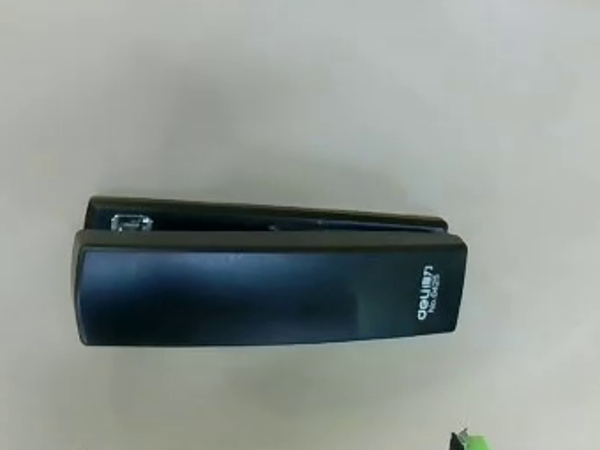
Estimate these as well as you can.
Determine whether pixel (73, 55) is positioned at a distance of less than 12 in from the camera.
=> Yes.
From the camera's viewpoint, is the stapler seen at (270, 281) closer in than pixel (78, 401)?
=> Yes.
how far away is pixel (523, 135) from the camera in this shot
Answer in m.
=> 0.215 m.
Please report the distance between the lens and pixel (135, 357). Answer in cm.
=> 22.0 cm.
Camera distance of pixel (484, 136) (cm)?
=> 21.5 cm.
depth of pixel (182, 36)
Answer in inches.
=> 7.9 in.
